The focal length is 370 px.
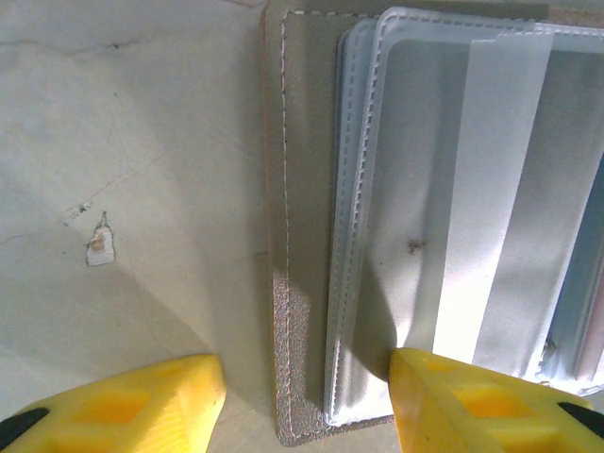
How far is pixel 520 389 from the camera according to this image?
0.07 metres

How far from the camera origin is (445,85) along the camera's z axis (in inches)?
2.72

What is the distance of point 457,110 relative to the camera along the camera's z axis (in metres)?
0.07

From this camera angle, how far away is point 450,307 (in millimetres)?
90

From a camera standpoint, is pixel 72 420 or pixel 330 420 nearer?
pixel 72 420

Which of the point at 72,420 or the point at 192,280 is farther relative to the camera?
the point at 192,280

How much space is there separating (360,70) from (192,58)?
0.03 m

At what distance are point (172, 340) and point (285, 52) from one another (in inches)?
2.60

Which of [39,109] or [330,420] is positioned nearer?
[39,109]

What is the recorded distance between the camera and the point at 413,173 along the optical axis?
74 mm

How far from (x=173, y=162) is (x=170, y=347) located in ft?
0.14

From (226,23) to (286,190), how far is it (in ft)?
0.11

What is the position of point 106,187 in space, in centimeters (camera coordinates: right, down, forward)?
(-3.7, -0.8, 7.2)

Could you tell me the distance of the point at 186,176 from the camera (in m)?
0.07

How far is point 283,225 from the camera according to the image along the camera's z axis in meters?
0.08

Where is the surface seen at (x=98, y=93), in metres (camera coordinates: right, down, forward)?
(-0.036, -0.024, 0.067)

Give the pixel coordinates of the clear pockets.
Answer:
(426, 189)

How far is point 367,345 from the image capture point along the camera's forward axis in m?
0.09
